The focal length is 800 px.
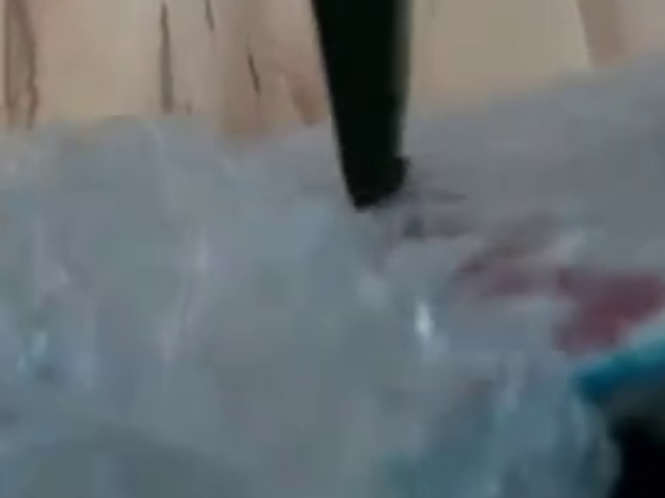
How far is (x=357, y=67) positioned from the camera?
107mm

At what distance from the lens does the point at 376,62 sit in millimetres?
107

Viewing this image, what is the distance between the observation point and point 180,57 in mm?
217

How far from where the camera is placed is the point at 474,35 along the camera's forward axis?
237 mm

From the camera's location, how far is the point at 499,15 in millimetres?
241

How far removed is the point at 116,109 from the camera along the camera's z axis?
0.680ft

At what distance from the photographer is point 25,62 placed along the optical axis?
20.9 cm

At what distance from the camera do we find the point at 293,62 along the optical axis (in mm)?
223

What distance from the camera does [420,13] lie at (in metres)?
0.237
